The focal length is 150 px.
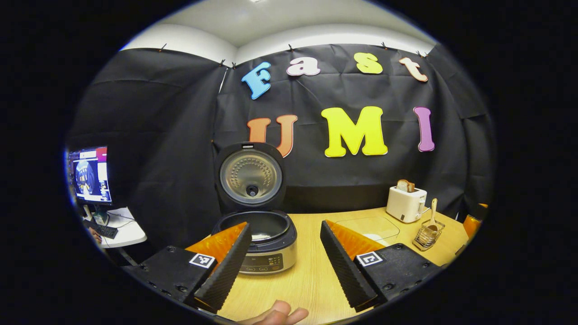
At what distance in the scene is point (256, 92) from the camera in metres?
0.824

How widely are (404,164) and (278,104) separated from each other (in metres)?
0.797

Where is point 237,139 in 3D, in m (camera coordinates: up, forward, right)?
(0.168, 0.816, -0.306)

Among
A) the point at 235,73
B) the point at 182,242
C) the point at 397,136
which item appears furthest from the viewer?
the point at 235,73

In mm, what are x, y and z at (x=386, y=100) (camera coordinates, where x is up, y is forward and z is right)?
(378, 552, 518)

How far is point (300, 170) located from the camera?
0.727 m

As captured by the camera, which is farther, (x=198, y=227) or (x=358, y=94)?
(x=198, y=227)

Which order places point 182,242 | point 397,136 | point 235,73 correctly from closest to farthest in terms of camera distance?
point 397,136 < point 182,242 < point 235,73

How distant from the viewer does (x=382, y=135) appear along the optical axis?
22.83 inches

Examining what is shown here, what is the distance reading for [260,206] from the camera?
1.428ft

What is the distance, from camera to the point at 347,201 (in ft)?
2.262

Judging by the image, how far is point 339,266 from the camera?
0.072 meters

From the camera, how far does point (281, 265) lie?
23.7cm

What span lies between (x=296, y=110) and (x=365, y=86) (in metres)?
0.426

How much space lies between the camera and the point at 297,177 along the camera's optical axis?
0.728 meters

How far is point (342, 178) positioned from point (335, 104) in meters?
0.432

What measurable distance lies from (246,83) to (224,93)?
18.5 cm

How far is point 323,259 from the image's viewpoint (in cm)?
32.8

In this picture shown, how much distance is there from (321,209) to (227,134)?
0.755 metres

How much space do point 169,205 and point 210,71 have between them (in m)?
1.124

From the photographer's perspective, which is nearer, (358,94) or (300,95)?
(358,94)

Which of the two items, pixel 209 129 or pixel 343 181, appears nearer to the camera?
pixel 343 181

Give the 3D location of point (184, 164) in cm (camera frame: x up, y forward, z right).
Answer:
(-0.9, 70.3, -62.5)
